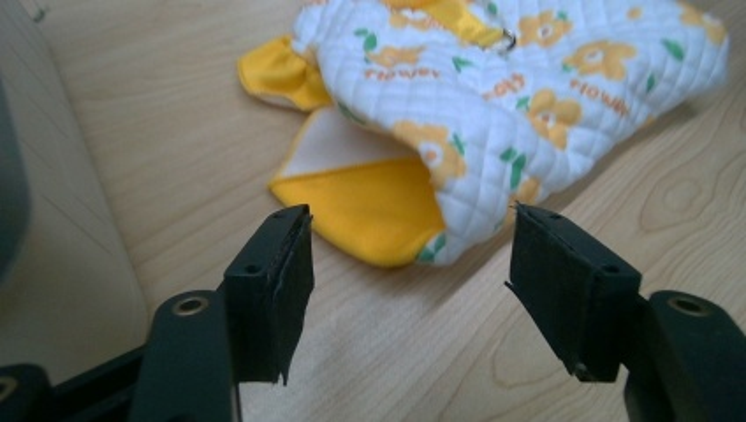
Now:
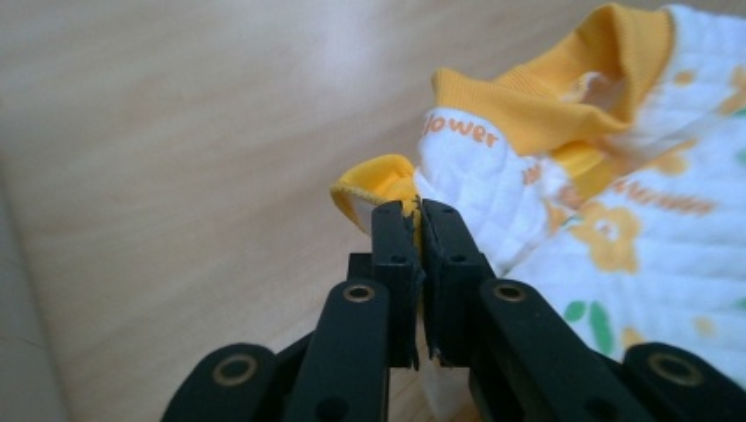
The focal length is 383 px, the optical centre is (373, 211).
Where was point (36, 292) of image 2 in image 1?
[84, 137]
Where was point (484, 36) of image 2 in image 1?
out of view
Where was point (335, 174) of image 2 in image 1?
hidden
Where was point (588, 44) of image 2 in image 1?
out of view
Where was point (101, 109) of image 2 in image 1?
[132, 16]
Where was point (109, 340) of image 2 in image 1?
[141, 168]
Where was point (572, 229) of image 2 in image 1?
moved
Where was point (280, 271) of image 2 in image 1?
[279, 125]
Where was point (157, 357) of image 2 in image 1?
[179, 180]
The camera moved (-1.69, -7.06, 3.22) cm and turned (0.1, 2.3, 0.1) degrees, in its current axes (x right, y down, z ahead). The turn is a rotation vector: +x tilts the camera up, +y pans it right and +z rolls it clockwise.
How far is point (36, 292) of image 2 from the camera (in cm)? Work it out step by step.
Same point in image 1: (84, 137)
Lens distortion: small
Corrected for the turn = (84, 137) rotated by (-0.1, -2.3, -0.1) degrees = (59, 136)
Disparity in y = 136 − 292 = -156 px
Pixels from centre = 136 − 211 = -75 px
Depth = (focal length × move down − pixels from centre × move ahead) ÷ disparity = (383 × (-7.06) − (-75) × 3.22) ÷ (-156) = (-2703.98 − (-241.5)) ÷ (-156) = -2462.48 ÷ (-156) = 15.8 cm
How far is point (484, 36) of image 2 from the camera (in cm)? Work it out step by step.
Same point in image 1: out of view, so can't triangulate
Depth by eye ≈ 25.8 cm
